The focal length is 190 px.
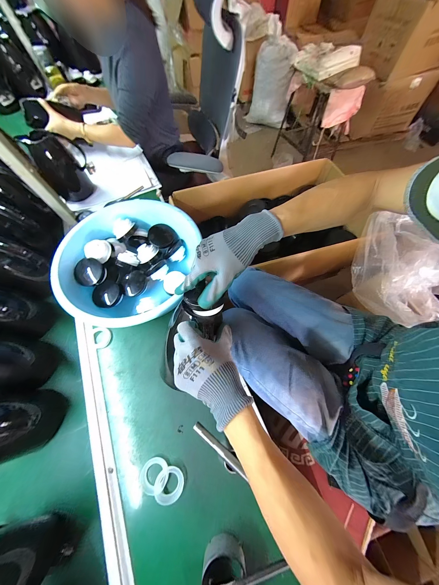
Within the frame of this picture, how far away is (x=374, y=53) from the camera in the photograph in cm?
141.2

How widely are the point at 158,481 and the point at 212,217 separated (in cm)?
90.3

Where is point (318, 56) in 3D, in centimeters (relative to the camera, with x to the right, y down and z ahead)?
(66.0, -157.1, 127.2)

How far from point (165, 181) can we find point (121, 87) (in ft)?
1.397

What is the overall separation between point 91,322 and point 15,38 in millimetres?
1709

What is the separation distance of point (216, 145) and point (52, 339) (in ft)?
4.643

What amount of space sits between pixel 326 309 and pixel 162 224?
52.4 centimetres

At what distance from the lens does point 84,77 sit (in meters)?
1.185

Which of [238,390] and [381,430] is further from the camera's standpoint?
[381,430]

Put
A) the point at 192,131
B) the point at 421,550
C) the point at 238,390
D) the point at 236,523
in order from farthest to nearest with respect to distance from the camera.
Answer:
1. the point at 192,131
2. the point at 421,550
3. the point at 236,523
4. the point at 238,390

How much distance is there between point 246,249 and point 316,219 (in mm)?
118

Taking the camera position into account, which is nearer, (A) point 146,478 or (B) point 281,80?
(A) point 146,478

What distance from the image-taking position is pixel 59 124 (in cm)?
77.4

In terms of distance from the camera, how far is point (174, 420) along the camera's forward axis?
447 mm

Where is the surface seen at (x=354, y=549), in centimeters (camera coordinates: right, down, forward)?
(14.7, 27.8, 20.6)

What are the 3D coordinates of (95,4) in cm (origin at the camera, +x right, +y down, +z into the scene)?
(-37.4, -87.0, 57.7)

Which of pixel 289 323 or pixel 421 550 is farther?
pixel 421 550

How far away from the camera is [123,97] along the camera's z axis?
709 millimetres

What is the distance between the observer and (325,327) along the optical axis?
1.425 feet

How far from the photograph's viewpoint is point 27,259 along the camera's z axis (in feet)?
1.559

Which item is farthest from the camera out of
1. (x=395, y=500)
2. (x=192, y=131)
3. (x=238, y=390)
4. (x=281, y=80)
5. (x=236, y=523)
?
(x=281, y=80)

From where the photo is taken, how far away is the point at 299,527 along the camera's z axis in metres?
0.201

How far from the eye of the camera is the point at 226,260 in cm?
28.8
